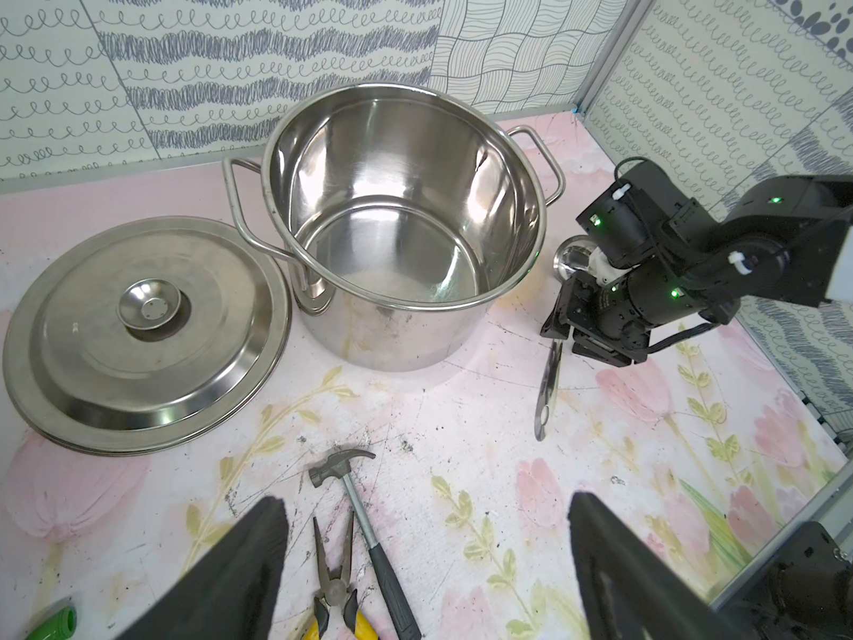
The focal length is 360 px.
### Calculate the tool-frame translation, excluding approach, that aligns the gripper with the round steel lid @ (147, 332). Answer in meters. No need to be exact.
Left 0.29 m; down 0.10 m.

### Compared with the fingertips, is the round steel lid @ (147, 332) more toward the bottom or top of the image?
Top.

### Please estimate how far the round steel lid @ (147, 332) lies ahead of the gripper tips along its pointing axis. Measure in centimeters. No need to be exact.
Roughly 26 cm.

